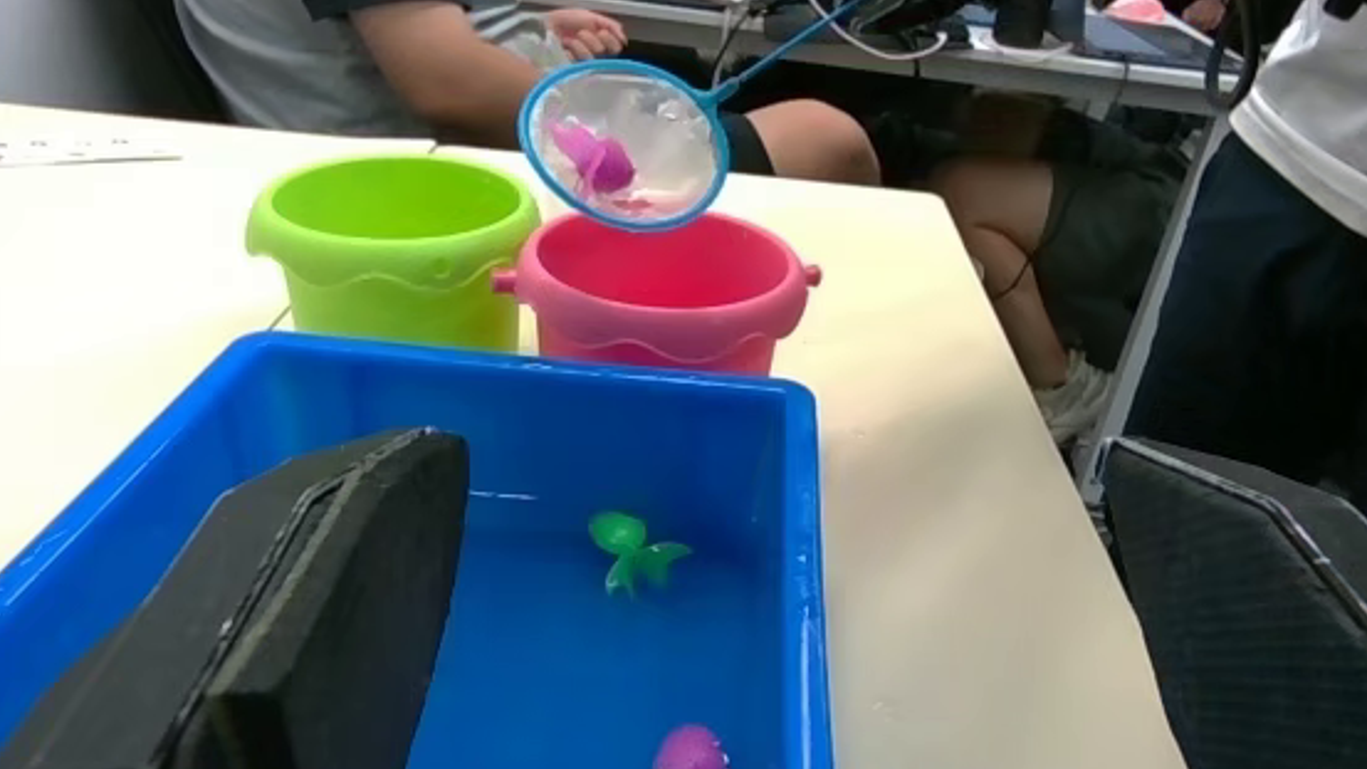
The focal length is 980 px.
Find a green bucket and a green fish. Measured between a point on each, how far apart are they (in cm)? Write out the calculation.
Green bucket: pixel (362, 280), depth ≈ 37.0 cm
Green fish: pixel (614, 530), depth ≈ 34.0 cm
Difference across the image ≈ 13.5 cm
Depth difference = 37.0 - 34.0 = 3.0 cm
Distance = √(difference across the image² + depth difference²) = √(13.5² + 3.0²) = 13.8 cm
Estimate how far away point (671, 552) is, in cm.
34.3
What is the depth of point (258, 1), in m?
0.913
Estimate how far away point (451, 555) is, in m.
0.094
